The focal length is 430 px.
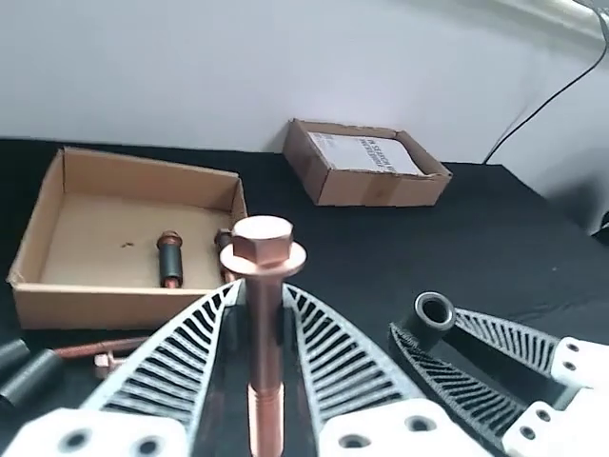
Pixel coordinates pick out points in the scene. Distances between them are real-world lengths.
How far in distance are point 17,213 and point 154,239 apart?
10.8 centimetres

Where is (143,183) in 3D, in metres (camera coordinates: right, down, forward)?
(-0.134, -0.034, 0.378)

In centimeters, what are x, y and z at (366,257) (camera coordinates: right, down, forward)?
(7.3, 3.7, 44.8)

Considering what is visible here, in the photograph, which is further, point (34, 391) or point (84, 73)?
point (84, 73)

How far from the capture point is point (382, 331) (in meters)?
0.373

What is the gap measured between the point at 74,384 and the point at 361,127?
0.449m

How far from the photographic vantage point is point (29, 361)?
0.828ft

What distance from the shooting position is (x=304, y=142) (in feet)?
1.691

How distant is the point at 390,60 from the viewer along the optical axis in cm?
52.9

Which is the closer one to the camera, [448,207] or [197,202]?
[197,202]

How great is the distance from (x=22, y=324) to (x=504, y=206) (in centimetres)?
63.4

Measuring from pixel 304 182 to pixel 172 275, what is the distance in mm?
232

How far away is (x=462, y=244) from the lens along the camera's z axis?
0.532m

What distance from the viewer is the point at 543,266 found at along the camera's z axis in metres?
0.555

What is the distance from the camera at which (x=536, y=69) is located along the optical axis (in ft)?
2.073

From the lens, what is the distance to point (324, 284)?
39.4cm

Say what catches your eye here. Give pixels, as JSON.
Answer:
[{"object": "bolt", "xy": [264, 333]}]

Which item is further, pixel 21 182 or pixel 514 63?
pixel 514 63
